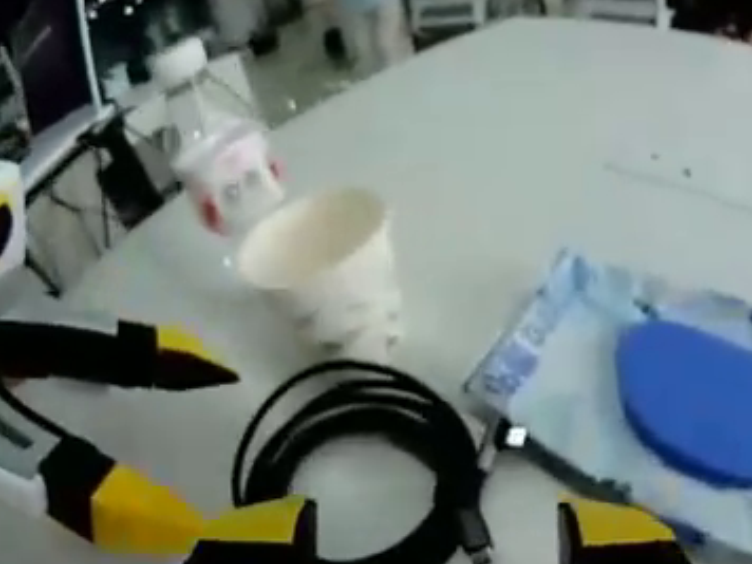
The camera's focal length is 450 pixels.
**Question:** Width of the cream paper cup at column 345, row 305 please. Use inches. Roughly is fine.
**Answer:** 2in

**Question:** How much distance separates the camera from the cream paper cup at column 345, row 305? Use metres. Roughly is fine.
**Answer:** 0.18m

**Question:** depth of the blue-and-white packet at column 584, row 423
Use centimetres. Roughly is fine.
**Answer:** 17cm

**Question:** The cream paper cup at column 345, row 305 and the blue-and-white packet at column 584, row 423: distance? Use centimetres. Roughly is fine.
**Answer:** 11cm

